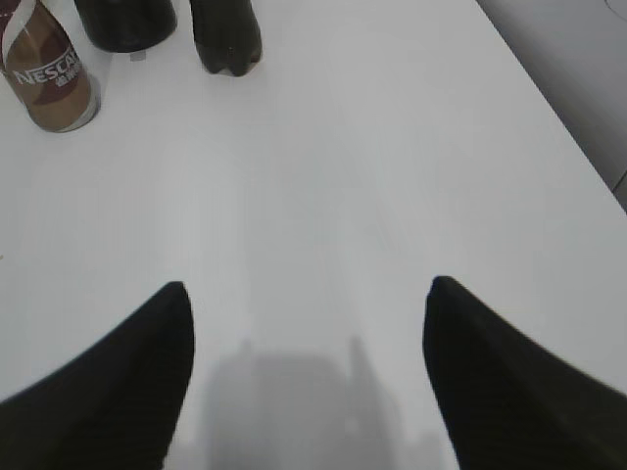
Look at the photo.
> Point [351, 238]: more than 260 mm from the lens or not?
yes
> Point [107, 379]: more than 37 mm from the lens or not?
yes
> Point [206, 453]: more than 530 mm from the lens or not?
no
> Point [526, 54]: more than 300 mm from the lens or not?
yes
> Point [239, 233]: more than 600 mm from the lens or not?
no
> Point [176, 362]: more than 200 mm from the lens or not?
no
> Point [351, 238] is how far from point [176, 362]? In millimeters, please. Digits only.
230
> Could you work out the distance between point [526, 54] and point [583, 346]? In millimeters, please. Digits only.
322
